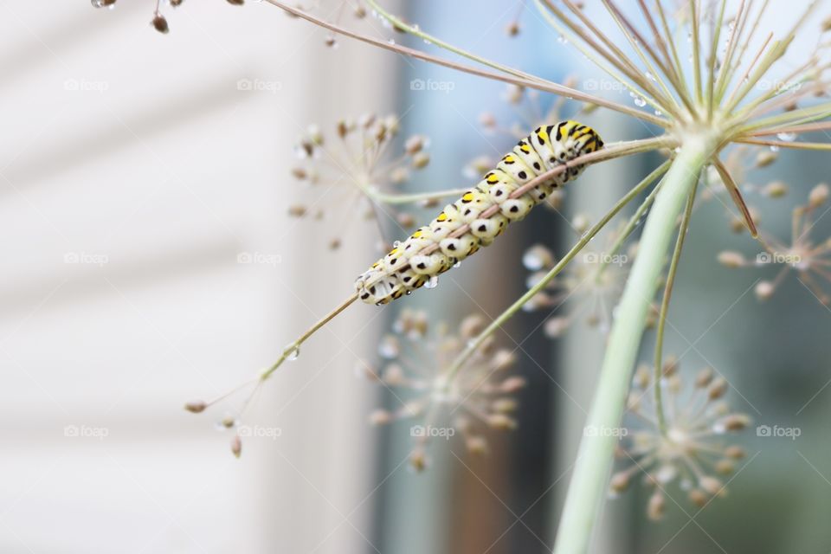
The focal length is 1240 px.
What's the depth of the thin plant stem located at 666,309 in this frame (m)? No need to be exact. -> ~0.14 metres.
